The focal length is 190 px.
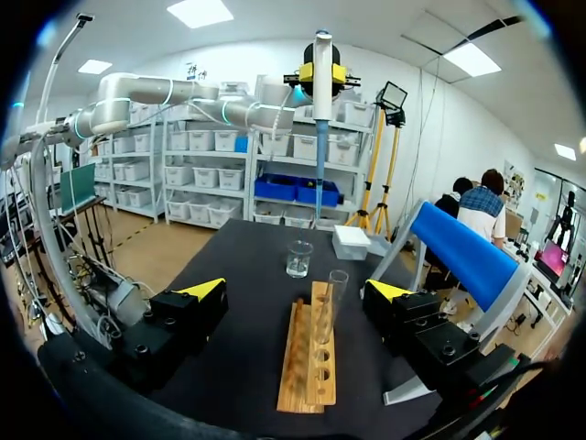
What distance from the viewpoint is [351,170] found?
182.9 centimetres

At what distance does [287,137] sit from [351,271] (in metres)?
1.58

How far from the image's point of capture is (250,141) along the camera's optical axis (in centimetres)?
179.3

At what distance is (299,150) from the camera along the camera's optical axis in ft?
5.96

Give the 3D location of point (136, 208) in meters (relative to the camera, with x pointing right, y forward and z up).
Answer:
(-2.412, 2.176, 0.095)

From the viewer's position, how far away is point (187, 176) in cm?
206.3

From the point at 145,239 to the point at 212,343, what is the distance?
7.221 feet

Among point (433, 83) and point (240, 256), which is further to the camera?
point (433, 83)

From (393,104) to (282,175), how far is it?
5.066ft

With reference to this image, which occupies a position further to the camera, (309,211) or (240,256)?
(309,211)

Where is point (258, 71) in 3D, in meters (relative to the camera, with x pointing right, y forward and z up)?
(-0.494, 1.956, 1.851)

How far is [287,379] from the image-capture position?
0.21 meters

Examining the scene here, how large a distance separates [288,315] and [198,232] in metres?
2.11

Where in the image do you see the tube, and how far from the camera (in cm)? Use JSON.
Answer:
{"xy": [331, 307], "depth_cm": 20.9}

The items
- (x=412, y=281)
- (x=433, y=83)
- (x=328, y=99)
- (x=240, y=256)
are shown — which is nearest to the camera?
(x=328, y=99)

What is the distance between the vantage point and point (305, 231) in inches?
30.59

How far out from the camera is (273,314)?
367 mm

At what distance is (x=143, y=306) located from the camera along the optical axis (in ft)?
2.68
